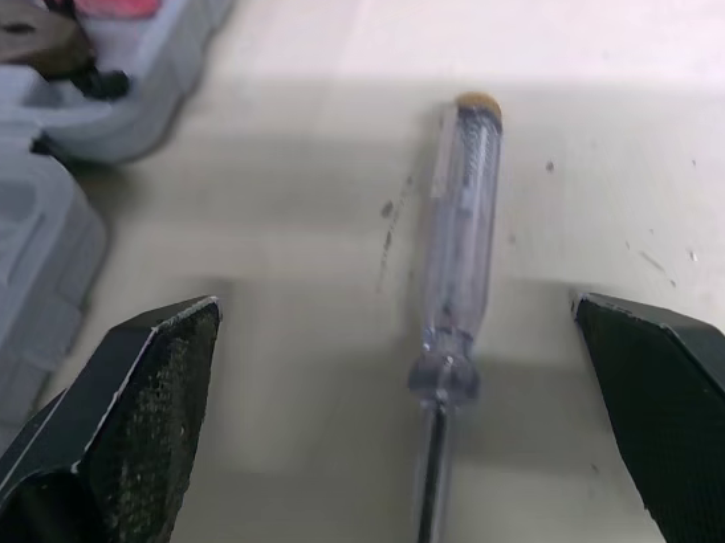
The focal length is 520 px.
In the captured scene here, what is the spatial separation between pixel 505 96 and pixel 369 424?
0.087 m

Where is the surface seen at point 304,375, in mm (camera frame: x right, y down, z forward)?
(-12, 21, 103)

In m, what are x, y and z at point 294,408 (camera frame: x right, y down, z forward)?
(-0.013, 0.027, 0.100)

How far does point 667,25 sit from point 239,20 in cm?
11.8

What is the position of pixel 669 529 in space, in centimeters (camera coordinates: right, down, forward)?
(4.2, 3.6, 7.2)

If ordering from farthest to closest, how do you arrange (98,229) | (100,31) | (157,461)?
1. (100,31)
2. (98,229)
3. (157,461)

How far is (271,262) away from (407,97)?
56mm

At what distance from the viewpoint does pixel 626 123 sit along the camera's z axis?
125 millimetres

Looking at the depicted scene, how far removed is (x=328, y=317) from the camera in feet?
0.357

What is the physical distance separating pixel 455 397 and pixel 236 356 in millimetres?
45

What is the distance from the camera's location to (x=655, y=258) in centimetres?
11.0

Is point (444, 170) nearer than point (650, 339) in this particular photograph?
No

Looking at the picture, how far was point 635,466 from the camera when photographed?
82mm

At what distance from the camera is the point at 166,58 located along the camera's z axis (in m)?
0.130

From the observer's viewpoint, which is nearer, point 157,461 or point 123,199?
point 157,461

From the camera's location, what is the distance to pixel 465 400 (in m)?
0.097

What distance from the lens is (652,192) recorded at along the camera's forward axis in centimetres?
11.7

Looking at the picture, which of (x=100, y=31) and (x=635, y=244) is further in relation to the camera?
(x=100, y=31)

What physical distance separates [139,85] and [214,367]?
69mm

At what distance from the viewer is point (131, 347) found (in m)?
0.068

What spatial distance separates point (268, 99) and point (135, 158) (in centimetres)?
3.8

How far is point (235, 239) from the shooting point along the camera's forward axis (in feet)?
0.392

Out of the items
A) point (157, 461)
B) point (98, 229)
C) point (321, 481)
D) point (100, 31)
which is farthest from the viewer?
point (100, 31)
